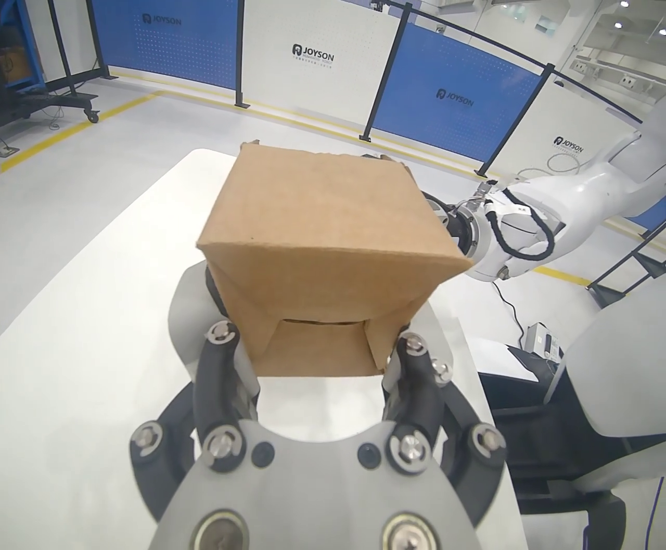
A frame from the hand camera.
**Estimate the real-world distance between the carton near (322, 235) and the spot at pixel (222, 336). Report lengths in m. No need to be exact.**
0.05m

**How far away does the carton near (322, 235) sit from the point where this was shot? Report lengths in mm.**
Its depth is about 70mm.

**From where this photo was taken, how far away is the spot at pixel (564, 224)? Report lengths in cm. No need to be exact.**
I'd say 28cm.

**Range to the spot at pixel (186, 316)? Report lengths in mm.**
95mm, roughly.

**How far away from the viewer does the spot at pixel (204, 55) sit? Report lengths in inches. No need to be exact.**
Around 93in.

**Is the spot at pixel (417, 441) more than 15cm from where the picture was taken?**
nope

